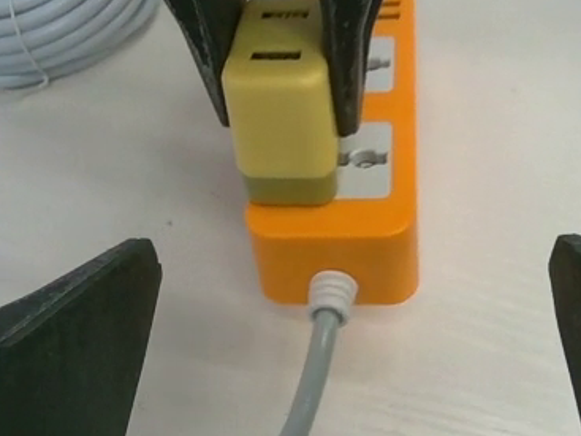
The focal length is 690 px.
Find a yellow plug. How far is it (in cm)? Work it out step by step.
Position in the image: (276, 72)
Edges: (229, 109), (329, 95)
Size in the image = √((329 - 229)² + (109 - 95)²) = 101 px
True size ≈ 2.5 cm
Depth = focal length × true size / size in the image = 690 × 2.5 / 101 = 17.1 cm
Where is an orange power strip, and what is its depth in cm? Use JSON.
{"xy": [350, 235], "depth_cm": 18.2}
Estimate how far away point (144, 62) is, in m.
0.317
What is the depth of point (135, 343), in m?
0.133
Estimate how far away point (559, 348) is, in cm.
24.3
